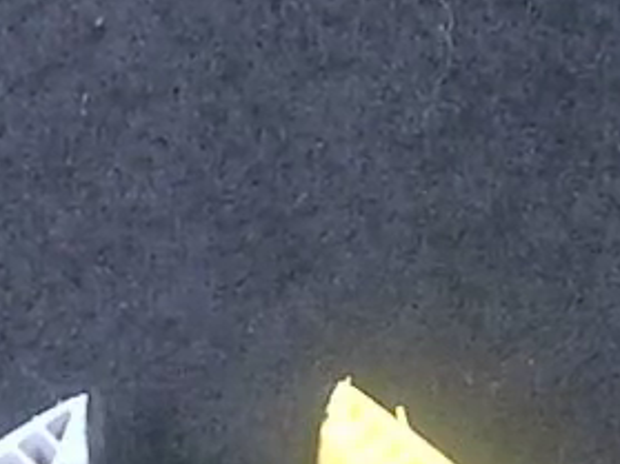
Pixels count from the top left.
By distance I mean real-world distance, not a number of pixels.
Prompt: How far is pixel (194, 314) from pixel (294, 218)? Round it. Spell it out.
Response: Two centimetres.

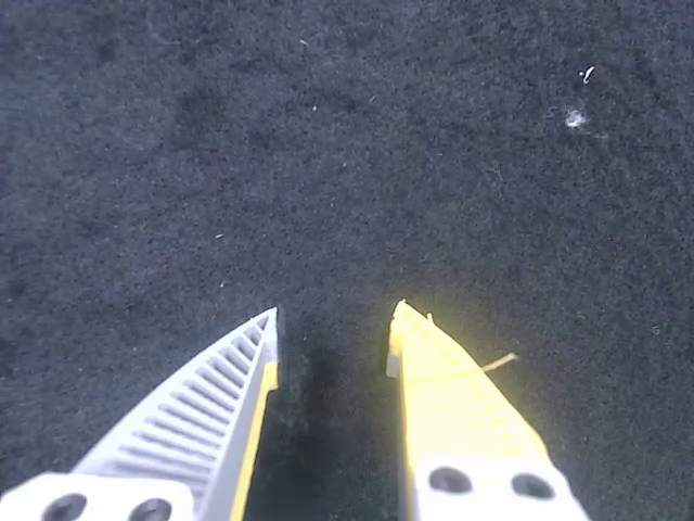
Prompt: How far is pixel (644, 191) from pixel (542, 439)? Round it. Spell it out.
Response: Ten centimetres.

